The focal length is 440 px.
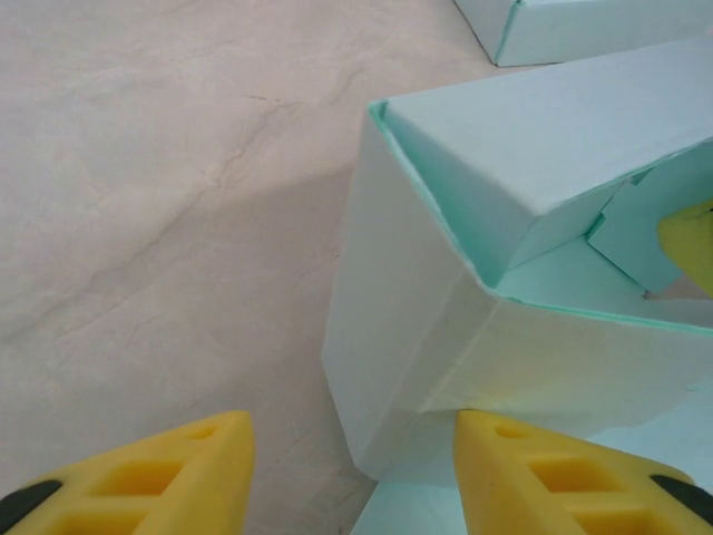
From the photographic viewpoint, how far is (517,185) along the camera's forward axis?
6.5 centimetres

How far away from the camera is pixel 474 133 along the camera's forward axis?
0.245 feet

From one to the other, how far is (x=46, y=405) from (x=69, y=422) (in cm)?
1.2

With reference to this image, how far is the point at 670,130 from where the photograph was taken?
0.081 metres

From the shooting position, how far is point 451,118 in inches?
3.07

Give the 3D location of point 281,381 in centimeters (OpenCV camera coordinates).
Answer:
(-2.7, 4.4, 17.0)

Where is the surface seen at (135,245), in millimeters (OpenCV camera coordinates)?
(-97, -10, 196)

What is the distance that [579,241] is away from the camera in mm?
208

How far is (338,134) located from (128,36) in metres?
0.154

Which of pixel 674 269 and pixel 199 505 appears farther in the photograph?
pixel 674 269

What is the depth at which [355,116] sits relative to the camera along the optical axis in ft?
0.818

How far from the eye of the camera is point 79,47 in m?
0.263

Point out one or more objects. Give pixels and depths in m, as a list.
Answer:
- paper box (446, 223): 0.070 m

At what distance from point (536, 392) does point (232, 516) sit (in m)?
0.065

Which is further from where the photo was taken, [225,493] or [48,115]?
[48,115]

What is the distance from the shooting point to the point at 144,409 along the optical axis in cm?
16.0

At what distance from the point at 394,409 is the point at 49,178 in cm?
20.5

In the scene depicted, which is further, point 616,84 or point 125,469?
point 616,84
